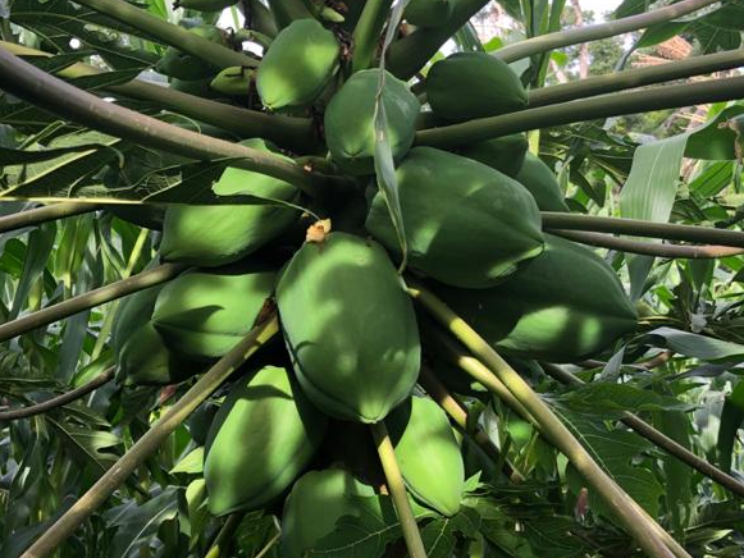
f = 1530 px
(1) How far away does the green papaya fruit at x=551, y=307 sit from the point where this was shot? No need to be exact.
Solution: 1.8 m
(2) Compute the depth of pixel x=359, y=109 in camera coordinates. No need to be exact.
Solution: 1.7 m
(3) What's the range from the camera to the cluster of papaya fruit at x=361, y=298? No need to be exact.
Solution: 1.6 m
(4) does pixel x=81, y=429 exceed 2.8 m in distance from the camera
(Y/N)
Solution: N
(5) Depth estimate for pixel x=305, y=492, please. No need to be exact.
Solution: 1.7 m
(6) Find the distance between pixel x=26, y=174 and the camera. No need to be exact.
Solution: 1.7 m
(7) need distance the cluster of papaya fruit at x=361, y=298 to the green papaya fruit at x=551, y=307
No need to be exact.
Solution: 0.3 m
